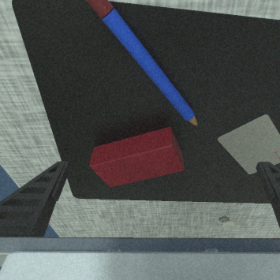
Do you need to move left to be aligned with the block located at (138,158)? Yes or no?
yes
Find the depth of the plug located at (226,221). Use meters.
0.356 meters
Along the approach direction, how far must the gripper still advance to reach the block located at (138,158)? Use meters.
0.057 meters
Left of the end effector or right of it, where's the plug located at (226,221)?
right
